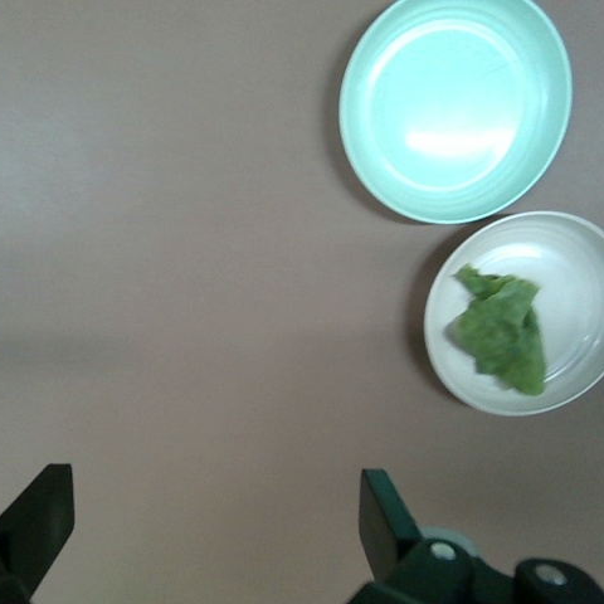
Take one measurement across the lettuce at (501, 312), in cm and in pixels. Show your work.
True span ≈ 10.4 cm
Endpoints: (494, 378), (506, 276)
Apparent span = √((506 − 494)² + (378 − 276)²) = 103 px
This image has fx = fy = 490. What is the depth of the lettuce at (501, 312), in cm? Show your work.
Distance = focal length × true span ÷ apparent span = 490 × 10.4 ÷ 103 = 49.5 cm
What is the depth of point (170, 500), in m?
0.528
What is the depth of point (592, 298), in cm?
47.3
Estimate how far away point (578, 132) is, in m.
0.447
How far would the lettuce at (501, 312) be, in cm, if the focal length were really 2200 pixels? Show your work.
Distance = focal length × true span ÷ apparent span = 2200 × 10.4 ÷ 103 = 222.1 cm
